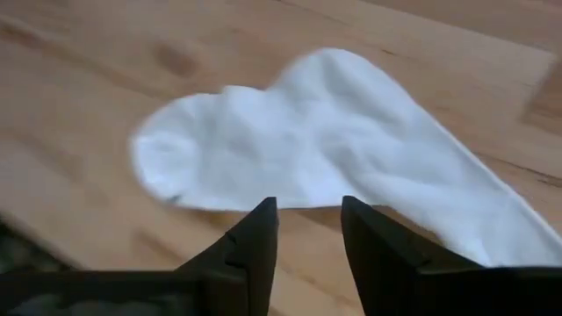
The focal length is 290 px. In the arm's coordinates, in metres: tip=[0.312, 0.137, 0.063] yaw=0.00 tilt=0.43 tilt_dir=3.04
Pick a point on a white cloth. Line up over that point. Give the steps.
White cloth: pixel (320, 139)
Where the gripper would land: (351, 160)
Gap right in the image: about -0.018 m
Gap up in the image: about 0.010 m
Image right, in the arm's axes = (cos(yaw), sin(yaw)) = (cos(0.00), sin(0.00)) = (1.000, 0.000)
Image up, in the arm's axes = (-sin(yaw), cos(yaw)) = (0.000, 1.000)
Move = gap right * image right + gap up * image up = -0.018 * (1.000, 0.000) + 0.010 * (0.000, 1.000) = (-0.018, 0.010) m
New position = tip + move = (0.312, 0.137) + (-0.018, 0.010) = (0.294, 0.147) m
Distance to move = sqrt((-0.018)^2 + 0.010^2) = 0.021 m
Lined up before moving (within 0.02 m)? 0.021 >= 0.02, so no
